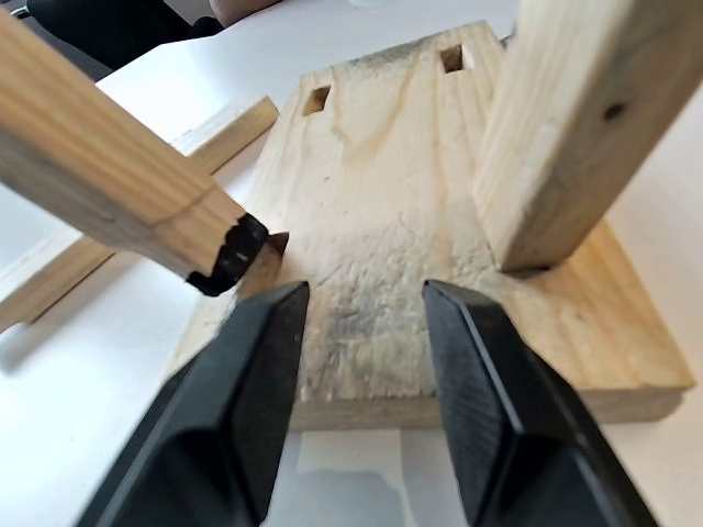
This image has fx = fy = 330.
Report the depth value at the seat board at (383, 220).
Around 0.129 m.
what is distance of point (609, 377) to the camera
It's 0.080 m away.
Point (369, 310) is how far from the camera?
It's 0.107 m away.
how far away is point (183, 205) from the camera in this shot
I'd say 0.102 m.
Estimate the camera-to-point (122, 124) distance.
I'd estimate 0.089 m.
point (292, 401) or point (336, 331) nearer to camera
That would be point (292, 401).
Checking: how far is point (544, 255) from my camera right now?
Estimated at 0.096 m.
